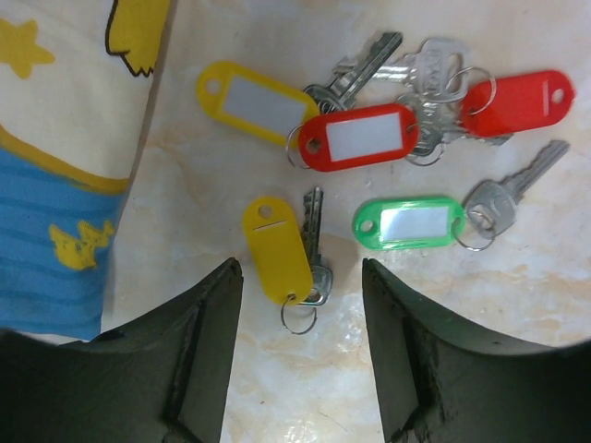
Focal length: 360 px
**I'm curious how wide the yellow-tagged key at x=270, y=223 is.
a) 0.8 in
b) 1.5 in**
a

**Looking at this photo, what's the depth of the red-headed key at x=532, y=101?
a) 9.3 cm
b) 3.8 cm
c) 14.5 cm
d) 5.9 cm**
c

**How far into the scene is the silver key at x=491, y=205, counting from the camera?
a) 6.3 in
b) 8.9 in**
a

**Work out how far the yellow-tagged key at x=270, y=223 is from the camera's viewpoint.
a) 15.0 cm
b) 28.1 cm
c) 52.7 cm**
a

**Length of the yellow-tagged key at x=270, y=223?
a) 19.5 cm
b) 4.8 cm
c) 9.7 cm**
b

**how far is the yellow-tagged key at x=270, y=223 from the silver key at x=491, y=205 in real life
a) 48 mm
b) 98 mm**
b

